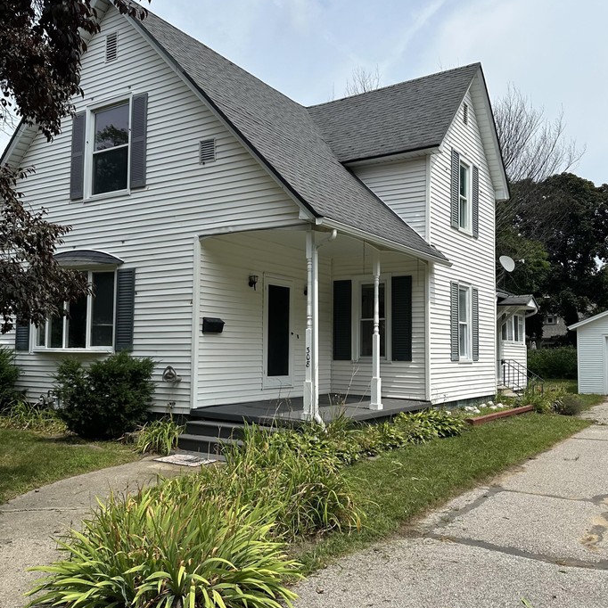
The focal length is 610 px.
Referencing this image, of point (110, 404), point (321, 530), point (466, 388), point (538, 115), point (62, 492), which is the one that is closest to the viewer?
point (321, 530)

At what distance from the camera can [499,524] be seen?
538cm

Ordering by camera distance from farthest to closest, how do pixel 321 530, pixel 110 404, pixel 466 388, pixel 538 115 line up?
pixel 538 115 → pixel 466 388 → pixel 110 404 → pixel 321 530

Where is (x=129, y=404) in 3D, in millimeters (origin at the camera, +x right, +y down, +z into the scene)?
(-2579, 1485, 8996)

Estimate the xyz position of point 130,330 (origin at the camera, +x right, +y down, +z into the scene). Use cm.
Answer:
(-290, 44, 1018)

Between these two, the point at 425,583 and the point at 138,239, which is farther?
the point at 138,239

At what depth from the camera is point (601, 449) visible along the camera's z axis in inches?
369

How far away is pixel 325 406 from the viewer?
10.3m

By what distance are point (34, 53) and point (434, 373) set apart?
27.3 feet

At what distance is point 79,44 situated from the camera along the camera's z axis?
556cm

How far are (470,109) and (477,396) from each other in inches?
252

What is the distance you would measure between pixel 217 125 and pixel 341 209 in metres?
2.39

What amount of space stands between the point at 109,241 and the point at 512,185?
21.9 meters

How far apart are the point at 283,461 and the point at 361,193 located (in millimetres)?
6705

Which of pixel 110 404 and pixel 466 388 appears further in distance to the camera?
pixel 466 388

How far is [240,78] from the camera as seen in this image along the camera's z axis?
12.2 metres

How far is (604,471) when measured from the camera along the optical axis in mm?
7730

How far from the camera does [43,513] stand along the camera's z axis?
5632 millimetres

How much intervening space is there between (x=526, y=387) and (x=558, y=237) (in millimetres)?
22439

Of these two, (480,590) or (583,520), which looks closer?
(480,590)

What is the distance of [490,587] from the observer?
3949 mm

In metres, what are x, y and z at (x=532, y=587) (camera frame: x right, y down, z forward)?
(1.50, 1.86, 3.94)

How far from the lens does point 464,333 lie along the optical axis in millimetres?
12948
